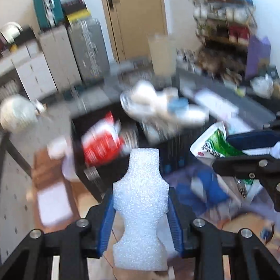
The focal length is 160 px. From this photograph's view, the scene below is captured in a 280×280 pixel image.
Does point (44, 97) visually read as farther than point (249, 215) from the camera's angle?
Yes

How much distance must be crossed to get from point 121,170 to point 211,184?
4.78 inches

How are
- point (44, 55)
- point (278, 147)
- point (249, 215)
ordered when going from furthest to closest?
1. point (44, 55)
2. point (278, 147)
3. point (249, 215)

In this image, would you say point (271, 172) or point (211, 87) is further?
point (211, 87)

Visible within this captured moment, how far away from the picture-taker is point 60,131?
0.343 m

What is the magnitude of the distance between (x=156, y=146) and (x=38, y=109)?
1.486 feet

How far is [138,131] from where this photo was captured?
271 millimetres

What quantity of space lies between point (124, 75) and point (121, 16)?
6.158 ft

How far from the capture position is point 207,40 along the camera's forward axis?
1.478 m

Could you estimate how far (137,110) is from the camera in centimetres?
19.8

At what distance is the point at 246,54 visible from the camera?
1.144 m

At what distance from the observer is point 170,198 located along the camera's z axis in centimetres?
10.2

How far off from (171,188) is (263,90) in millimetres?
754

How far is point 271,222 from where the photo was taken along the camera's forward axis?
13.6 cm

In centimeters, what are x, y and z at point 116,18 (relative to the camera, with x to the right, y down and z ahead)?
(-32.0, -164.7, 171.5)

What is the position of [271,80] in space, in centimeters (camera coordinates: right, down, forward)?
(59.8, -28.6, 51.7)

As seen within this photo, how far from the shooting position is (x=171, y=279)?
4.63 inches
